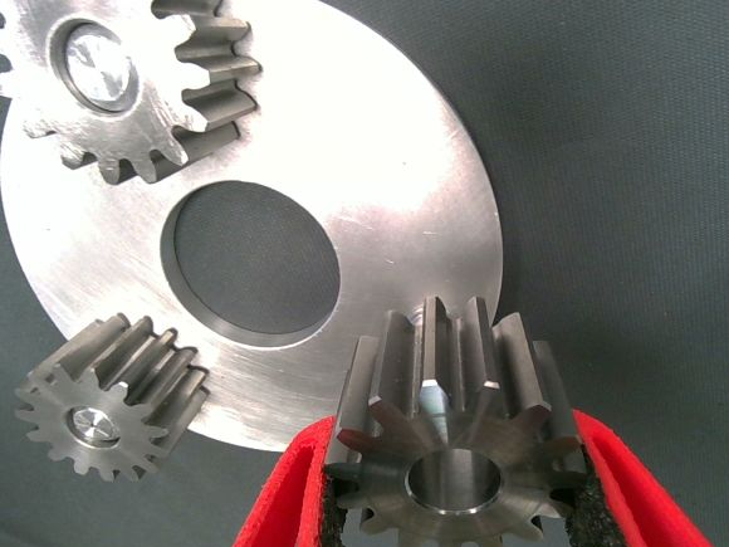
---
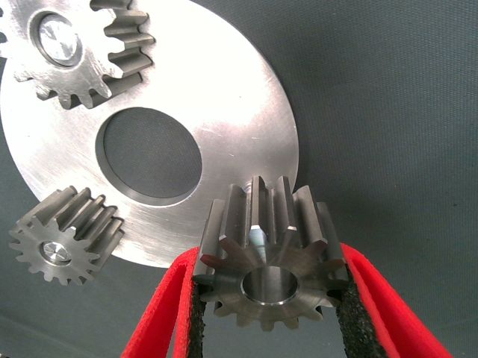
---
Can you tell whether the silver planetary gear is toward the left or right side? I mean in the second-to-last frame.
Left.
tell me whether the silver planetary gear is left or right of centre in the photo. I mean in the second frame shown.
Left.
